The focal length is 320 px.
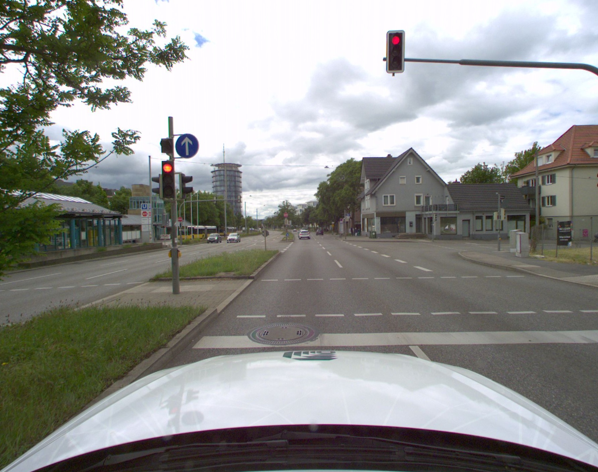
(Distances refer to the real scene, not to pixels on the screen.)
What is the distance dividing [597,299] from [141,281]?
1170 centimetres

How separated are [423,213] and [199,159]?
40.0 metres

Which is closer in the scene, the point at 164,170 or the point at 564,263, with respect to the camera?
the point at 164,170

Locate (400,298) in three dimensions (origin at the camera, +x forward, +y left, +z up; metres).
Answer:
(7.09, -2.25, -1.35)

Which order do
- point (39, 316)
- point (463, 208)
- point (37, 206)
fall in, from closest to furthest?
point (37, 206), point (39, 316), point (463, 208)

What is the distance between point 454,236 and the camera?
39.2 meters

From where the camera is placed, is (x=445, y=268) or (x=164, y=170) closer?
(x=164, y=170)

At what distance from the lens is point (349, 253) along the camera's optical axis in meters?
19.8

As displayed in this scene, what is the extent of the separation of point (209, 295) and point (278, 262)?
770 centimetres

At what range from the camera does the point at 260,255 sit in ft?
51.8

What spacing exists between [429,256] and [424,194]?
2820 centimetres

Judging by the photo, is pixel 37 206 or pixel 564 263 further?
pixel 564 263

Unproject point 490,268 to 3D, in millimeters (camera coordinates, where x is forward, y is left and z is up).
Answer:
(12091, -7279, -1211)

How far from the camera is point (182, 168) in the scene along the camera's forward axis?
771 centimetres

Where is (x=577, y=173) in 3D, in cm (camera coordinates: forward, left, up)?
(3853, -3401, 756)

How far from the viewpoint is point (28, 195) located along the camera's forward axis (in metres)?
3.46

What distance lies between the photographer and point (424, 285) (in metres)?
8.57

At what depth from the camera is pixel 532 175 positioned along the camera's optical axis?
45.3m

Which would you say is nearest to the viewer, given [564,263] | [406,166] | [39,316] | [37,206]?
[37,206]

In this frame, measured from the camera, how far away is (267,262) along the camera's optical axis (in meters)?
13.8

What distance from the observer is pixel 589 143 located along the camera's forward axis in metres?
39.5

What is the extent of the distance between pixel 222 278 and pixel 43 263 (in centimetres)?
1454

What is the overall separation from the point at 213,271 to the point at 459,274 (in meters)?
8.12
